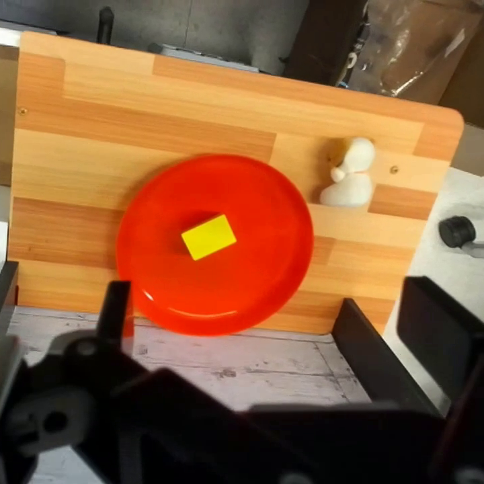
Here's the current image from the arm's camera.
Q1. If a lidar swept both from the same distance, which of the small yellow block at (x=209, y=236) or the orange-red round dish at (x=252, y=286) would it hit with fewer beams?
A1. The small yellow block.

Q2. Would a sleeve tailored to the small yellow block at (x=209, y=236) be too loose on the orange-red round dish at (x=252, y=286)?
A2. No.

